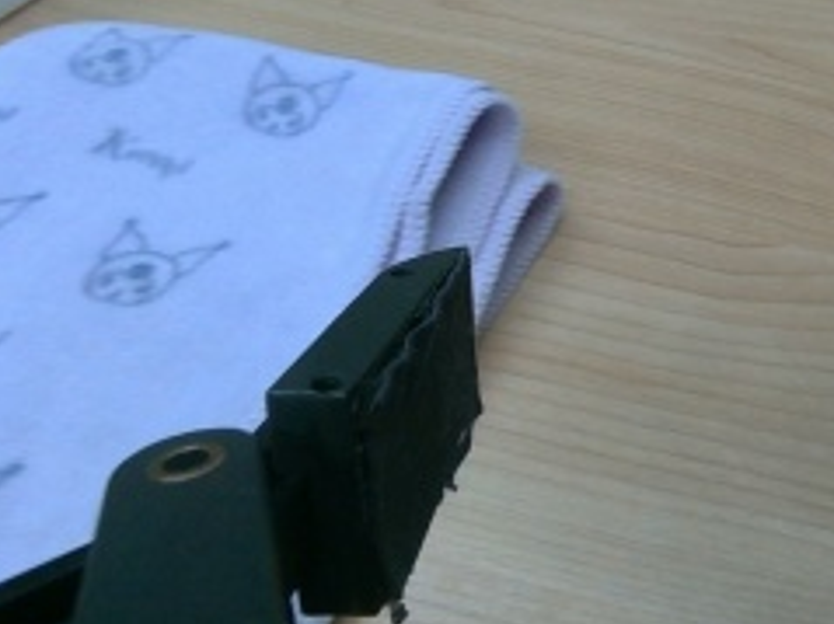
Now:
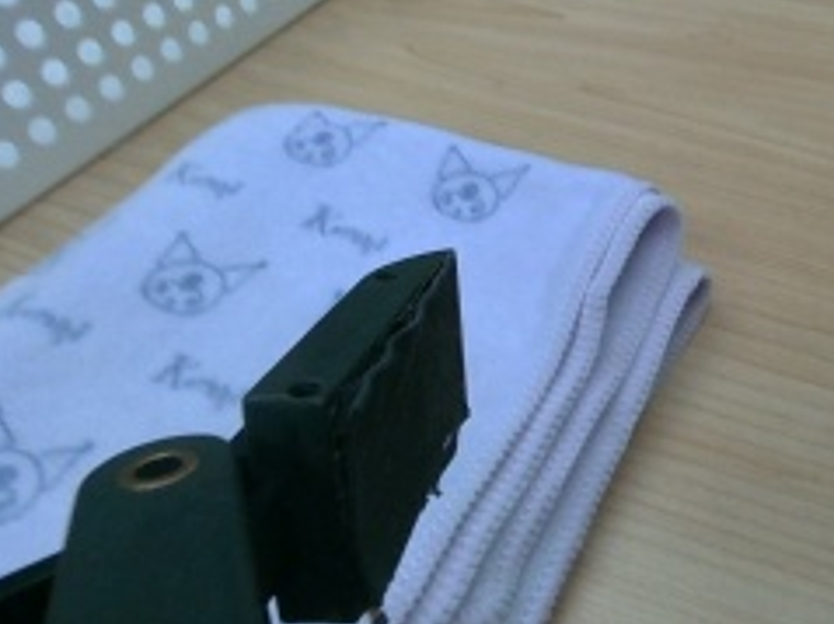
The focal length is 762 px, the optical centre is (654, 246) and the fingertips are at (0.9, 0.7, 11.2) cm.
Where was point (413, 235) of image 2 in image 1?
[223, 155]
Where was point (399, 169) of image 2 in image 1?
[205, 84]
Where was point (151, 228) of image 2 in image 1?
out of view
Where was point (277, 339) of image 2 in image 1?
[54, 277]
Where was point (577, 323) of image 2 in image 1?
[397, 234]
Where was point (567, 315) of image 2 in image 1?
[386, 226]
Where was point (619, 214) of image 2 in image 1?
[446, 115]
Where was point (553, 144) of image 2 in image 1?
[402, 62]
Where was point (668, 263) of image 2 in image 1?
[505, 166]
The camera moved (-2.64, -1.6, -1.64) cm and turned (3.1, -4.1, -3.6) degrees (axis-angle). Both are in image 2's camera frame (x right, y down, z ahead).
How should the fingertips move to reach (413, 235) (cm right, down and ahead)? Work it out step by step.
Same point in image 1: (223, 155)
Lens distortion: small
With the camera's turn undone = (223, 155) rotated by (-3.1, 4.1, 3.6) degrees = (299, 175)
Parallax in x = 299 − 413 = -114 px
Pixels from centre = 299 − 654 = -355 px
Depth = (focal length × move right − pixels from centre × move ahead) ÷ parallax = (762 × (-2.64) − (-355) × (-1.64)) ÷ (-114) = (-2011.68 − 582.2) ÷ (-114) = -2593.88 ÷ (-114) = 22.8 cm
Right of the camera = (x − centre x) × depth ÷ focal length = (413 − 654) × 22.8 ÷ 762 = -7.2 cm
Down from the camera = (y − centre y) × depth ÷ focal length = (235 − 246) × 22.8 ÷ 762 = -0.3 cm
From the fingertips = (right, down, depth) − fingertips = (-7.2, -0.3, 22.8) − (0.9, 0.7, 11.2) = (-8.1, -1.0, 11.6) cm
Would closing now pinch that exact spot? no
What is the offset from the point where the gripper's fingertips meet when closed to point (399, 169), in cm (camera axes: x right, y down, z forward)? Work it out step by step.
Same point in image 1: (205, 84)
Lens distortion: small
With the camera's turn undone = (205, 84) rotated by (-3.1, 4.1, 3.6) degrees = (289, 107)
Parallax in x = 289 − 399 = -110 px
Pixels from centre = 289 − 654 = -365 px
Depth = (focal length × move right − pixels from centre × move ahead) ÷ parallax = (762 × (-2.64) − (-365) × (-1.64)) ÷ (-110) = (-2011.68 − 598.6) ÷ (-110) = -2610.28 ÷ (-110) = 23.7 cm
Right of the camera = (x − centre x) × depth ÷ focal length = (399 − 654) × 23.7 ÷ 762 = -7.9 cm
Down from the camera = (y − centre y) × depth ÷ focal length = (169 − 246) × 23.7 ÷ 762 = -2.4 cm
From the fingertips = (right, down, depth) − fingertips = (-7.9, -2.4, 23.7) − (0.9, 0.7, 11.2) = (-8.8, -3.1, 12.5) cm
Would closing now pinch that exact spot? no
